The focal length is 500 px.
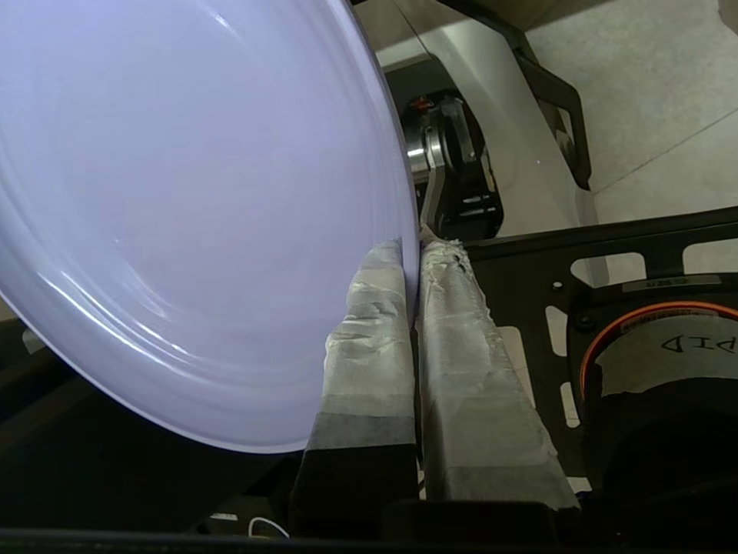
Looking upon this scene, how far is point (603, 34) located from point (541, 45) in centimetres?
9.8

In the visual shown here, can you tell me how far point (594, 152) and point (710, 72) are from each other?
8.45 inches

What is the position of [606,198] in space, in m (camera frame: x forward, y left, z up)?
(1.006, -0.480, 0.160)

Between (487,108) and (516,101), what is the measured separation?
1.65 inches

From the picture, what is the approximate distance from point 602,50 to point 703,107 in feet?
0.668

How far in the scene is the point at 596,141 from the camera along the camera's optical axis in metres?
0.944

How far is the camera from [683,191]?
0.954 m

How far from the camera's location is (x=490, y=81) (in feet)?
2.316

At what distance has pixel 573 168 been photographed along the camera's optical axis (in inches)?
30.34

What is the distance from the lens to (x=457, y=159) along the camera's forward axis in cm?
83.5

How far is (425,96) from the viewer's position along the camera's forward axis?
0.780 m

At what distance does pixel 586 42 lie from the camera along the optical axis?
2.784 ft

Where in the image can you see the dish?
[131, 215]

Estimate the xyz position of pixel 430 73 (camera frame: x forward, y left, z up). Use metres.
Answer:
(0.719, -0.089, 0.293)

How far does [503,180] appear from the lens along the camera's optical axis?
2.563 feet
